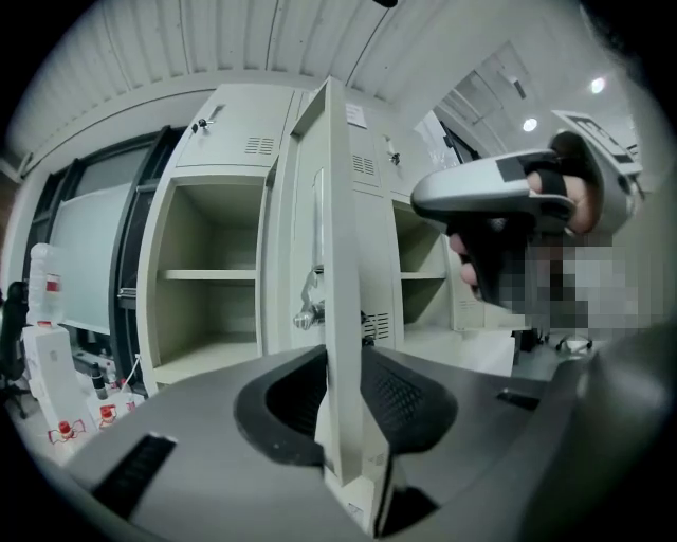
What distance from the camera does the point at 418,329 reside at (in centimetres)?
56.6

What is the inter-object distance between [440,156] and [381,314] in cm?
104.3

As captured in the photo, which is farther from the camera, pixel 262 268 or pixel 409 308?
pixel 409 308

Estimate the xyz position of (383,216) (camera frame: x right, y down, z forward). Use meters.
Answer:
(0.115, -0.147, 0.421)

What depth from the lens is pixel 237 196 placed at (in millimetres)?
373

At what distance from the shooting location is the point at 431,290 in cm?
62.7

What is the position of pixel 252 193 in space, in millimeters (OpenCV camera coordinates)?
(-236, -203, 369)

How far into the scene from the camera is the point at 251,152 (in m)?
0.314

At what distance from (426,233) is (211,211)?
0.836m

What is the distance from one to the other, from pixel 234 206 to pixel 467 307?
842 mm

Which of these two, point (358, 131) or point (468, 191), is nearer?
point (468, 191)

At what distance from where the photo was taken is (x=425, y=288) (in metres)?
0.653

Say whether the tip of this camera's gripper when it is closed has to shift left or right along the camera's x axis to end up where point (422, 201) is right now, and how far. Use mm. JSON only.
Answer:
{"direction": "right", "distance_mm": 48}

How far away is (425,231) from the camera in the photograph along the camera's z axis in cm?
64.8

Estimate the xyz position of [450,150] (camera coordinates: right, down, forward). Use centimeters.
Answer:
(151.7, -166.4, 167.6)

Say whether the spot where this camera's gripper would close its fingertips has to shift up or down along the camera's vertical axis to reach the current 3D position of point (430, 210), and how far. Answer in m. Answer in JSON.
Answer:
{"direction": "up", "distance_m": 0.095}

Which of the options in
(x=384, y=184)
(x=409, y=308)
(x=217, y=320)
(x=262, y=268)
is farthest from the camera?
(x=409, y=308)

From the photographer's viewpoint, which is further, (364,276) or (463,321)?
(463,321)

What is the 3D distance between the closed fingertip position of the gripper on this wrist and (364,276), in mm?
269

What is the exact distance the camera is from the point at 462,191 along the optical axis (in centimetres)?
7.5

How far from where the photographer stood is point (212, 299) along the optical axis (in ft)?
1.755

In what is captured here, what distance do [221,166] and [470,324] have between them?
2.823ft

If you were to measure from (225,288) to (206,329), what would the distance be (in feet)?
0.599

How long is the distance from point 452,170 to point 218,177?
0.437 m

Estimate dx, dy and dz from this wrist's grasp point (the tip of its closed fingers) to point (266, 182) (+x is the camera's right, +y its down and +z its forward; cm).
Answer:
(-17.4, -24.6, 19.9)

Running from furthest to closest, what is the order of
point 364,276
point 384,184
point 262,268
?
1. point 384,184
2. point 364,276
3. point 262,268

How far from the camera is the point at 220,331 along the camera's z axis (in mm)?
527
